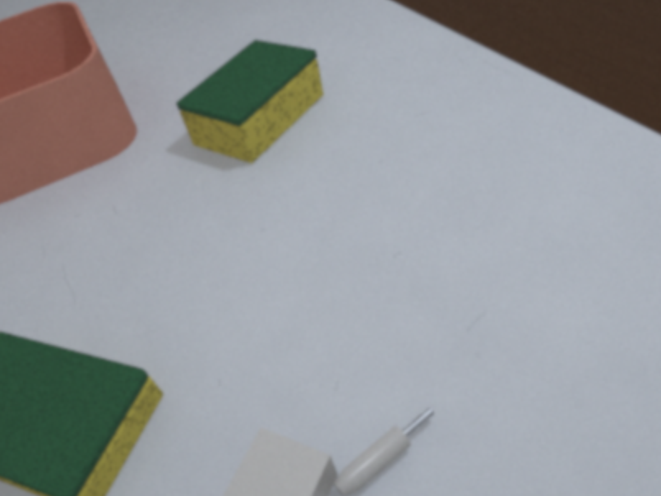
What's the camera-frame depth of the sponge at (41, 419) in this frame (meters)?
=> Approx. 0.232 m
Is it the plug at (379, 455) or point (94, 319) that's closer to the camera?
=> The plug at (379, 455)
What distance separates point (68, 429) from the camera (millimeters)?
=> Approx. 227 mm
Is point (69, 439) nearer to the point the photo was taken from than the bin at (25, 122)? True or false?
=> True
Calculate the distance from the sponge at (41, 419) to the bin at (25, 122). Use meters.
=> Approx. 0.235 m
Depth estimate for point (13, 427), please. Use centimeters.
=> Approx. 23.1 cm
